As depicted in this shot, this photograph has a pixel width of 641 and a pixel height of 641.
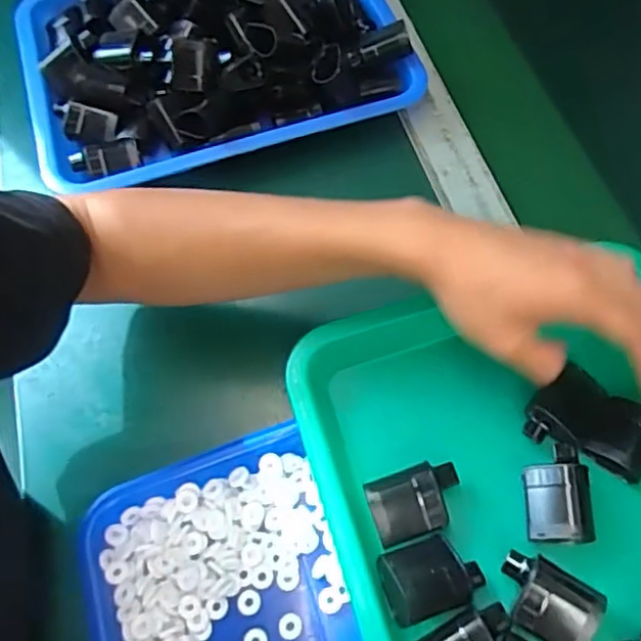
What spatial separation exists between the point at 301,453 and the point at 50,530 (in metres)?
0.16

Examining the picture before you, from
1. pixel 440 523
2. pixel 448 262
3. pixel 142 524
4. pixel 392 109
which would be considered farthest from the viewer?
pixel 392 109

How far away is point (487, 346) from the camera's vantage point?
357 mm

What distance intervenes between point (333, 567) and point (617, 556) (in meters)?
0.17

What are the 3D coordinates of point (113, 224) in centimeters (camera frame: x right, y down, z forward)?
(-12.6, -6.1, 41.4)

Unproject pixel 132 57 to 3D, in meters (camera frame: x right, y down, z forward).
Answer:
(-0.163, -0.230, 0.571)

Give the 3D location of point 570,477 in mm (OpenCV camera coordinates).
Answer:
(146, 90, 380)

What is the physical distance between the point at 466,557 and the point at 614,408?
0.430 feet

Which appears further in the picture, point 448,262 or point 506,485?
point 506,485

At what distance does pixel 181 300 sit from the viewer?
428mm

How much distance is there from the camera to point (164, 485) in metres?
0.43

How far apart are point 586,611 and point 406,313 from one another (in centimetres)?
19.6

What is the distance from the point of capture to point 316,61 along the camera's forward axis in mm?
533

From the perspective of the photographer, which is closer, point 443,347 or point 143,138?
point 443,347

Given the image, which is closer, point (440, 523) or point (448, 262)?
point (448, 262)

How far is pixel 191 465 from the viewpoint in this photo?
1.417 ft

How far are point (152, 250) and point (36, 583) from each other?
21.1 cm

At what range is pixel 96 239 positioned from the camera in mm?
415

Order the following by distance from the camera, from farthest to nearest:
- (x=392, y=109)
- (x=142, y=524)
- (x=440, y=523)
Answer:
(x=392, y=109) → (x=142, y=524) → (x=440, y=523)

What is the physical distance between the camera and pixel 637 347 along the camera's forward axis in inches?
14.08

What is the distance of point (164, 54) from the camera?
22.74 inches

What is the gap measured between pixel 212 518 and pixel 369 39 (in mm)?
409

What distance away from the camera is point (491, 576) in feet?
1.25
